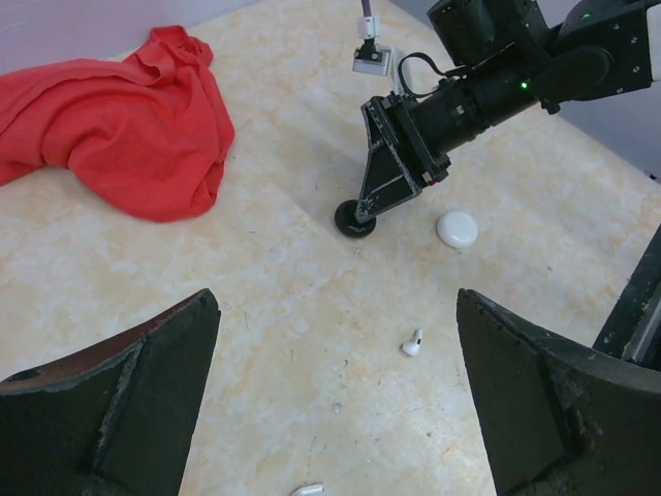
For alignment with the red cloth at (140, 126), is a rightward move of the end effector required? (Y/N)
N.
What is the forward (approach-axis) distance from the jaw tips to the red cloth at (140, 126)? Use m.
0.273 m in the pointing direction.
